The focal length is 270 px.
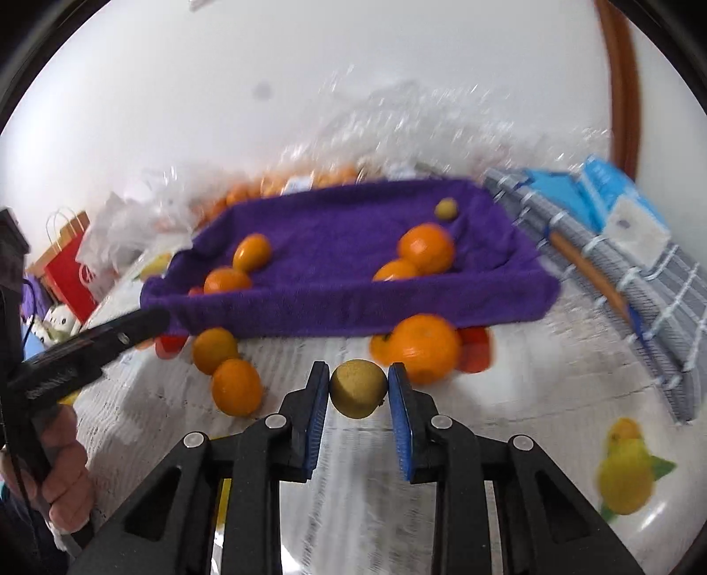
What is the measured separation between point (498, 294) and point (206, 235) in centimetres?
30.8

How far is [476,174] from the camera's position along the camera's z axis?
0.34 metres

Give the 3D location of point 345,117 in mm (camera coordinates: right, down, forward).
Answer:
(-23, -312, 387)

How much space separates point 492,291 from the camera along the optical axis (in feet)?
0.52

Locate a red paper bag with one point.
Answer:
(66, 270)

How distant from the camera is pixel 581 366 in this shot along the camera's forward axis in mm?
133

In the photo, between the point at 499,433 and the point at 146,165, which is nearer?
the point at 499,433

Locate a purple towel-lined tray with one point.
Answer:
(309,305)

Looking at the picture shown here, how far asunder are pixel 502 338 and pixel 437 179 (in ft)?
0.74

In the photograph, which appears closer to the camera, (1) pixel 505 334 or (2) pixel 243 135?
(1) pixel 505 334

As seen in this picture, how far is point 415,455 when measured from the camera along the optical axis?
6.6 centimetres

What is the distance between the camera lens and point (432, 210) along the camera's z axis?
0.979ft

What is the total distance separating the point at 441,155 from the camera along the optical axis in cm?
35.8

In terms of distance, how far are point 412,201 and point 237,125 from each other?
0.38m

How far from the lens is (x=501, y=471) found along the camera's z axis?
0.06 m

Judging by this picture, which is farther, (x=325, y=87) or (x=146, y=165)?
(x=146, y=165)

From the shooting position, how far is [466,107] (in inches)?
13.52

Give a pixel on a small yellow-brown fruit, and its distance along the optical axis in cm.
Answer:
(445, 208), 27.3 cm

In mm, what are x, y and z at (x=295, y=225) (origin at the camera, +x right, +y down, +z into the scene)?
(-79, -94, 326)

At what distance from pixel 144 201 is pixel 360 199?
621 millimetres
